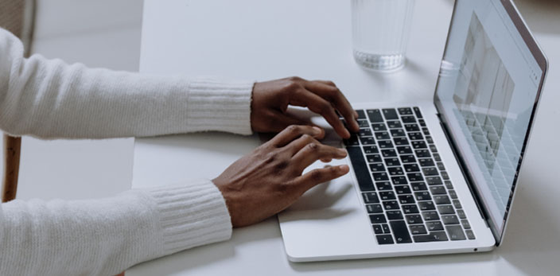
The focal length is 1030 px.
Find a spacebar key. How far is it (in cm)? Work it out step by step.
Pixel: (360, 169)
Edges: (351, 146), (368, 190)
Size in the image = √((368 − 351)² + (190 − 146)²) = 47 px
Physical size ≈ 6.2 cm
Depth = focal length × physical size ÷ size in the image = 1030 × 6.2 ÷ 47 = 135.9 cm
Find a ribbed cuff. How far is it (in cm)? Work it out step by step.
Pixel: (191, 215)
Edges: (156, 207), (231, 223)
Size in the image = √((231 − 156)² + (223 − 207)²) = 77 px
Physical size ≈ 9.5 cm
Depth = focal length × physical size ÷ size in the image = 1030 × 9.5 ÷ 77 = 127.1 cm
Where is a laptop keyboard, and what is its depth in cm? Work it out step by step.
Pixel: (405, 180)
Edges: (368, 110), (437, 240)
Size in the image = √((437 − 368)² + (240 − 110)²) = 147 px
Physical size ≈ 19.3 cm
Depth = focal length × physical size ÷ size in the image = 1030 × 19.3 ÷ 147 = 135.2 cm
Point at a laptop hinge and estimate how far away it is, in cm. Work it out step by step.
Pixel: (464, 172)
Edges: (437, 112), (489, 227)
Size in the image = √((489 − 437)² + (227 − 112)²) = 126 px
Physical size ≈ 16.4 cm
Depth = focal length × physical size ÷ size in the image = 1030 × 16.4 ÷ 126 = 134.1 cm
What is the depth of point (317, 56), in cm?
158.8
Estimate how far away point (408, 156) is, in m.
1.387
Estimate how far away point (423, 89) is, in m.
1.525
